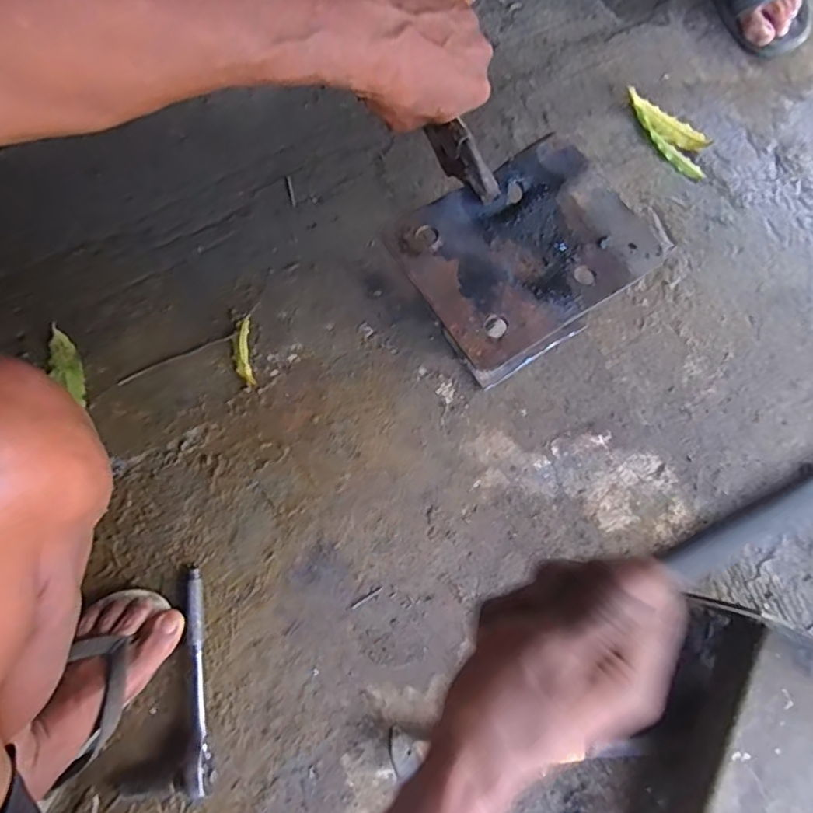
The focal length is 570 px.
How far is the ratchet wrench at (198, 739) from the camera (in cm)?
53.6
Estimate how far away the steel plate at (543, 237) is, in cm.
40.2
